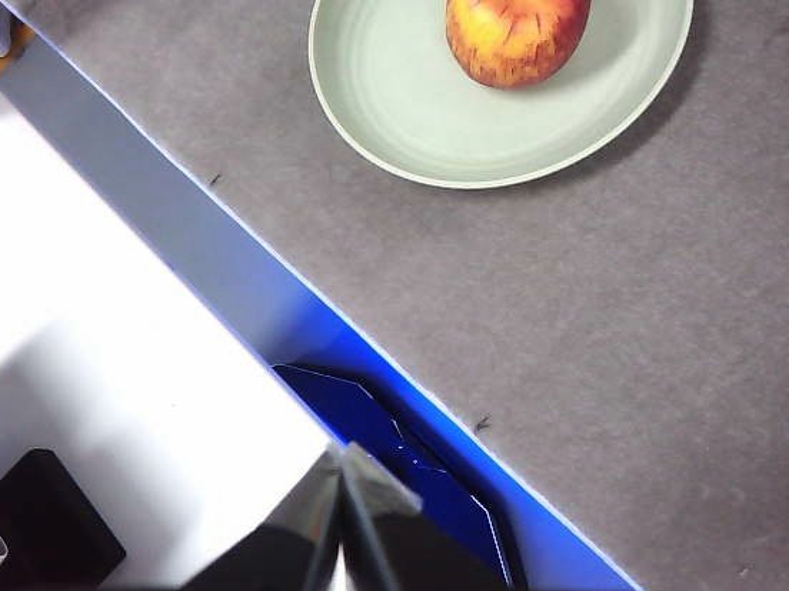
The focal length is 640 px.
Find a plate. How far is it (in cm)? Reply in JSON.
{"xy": [393, 89], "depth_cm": 37.6}
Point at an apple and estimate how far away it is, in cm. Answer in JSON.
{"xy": [508, 43], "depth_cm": 30.5}
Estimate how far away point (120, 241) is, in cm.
40.9
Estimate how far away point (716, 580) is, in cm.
28.4
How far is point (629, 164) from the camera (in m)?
0.332
